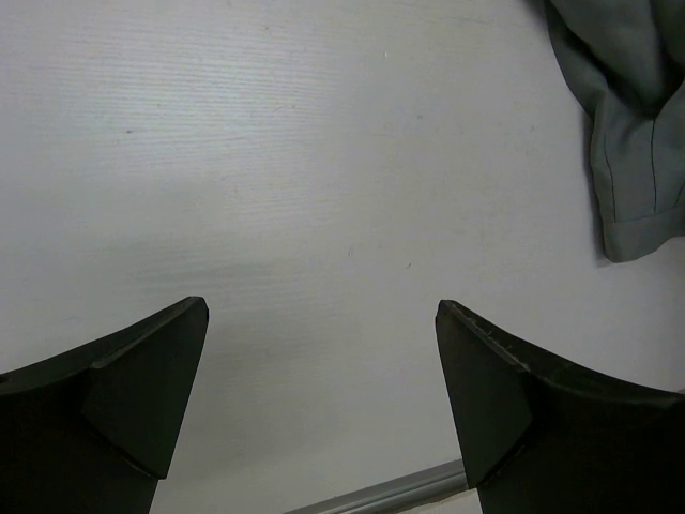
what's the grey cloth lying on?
It's lying on a pale, flat tabletop-like surface.
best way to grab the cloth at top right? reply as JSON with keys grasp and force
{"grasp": "pinch a raised fold between the fingers", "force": "light to moderate"}
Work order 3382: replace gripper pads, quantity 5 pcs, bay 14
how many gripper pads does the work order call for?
The work order calls for 5 pcs.
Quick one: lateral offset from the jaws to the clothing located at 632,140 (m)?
0.288m to the right to line up with the clothing located at 632,140.
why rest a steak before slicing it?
Resting helps the meat hold on to its juices so less runs out when you cut it.
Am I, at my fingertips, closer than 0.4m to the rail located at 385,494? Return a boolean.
True
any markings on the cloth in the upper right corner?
Yes, it has thin dark lines that look like seams or creases running along it.
